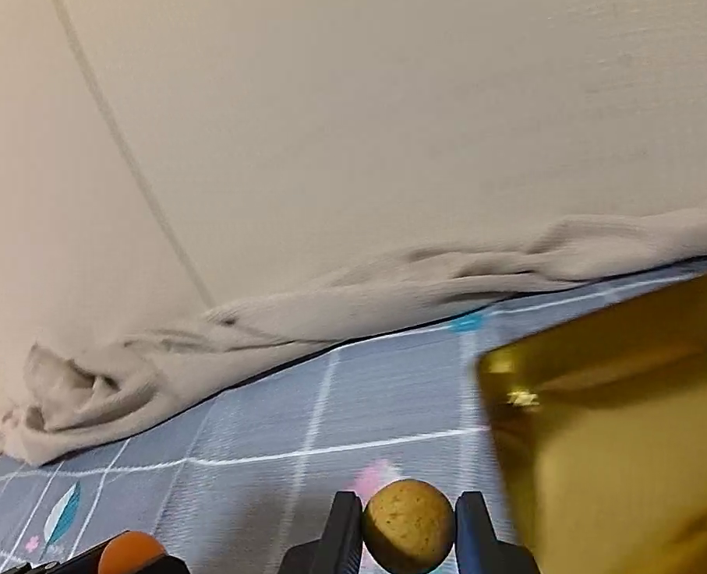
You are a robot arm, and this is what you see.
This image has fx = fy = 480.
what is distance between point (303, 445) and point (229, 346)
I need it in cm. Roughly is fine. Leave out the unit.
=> 12
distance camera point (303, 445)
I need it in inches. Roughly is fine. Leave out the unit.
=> 12
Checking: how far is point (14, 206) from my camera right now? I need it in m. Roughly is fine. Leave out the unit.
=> 0.40
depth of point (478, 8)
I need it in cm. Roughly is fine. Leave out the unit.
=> 29
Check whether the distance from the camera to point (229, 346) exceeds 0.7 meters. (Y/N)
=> N
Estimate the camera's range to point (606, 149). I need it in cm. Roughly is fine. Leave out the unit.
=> 32
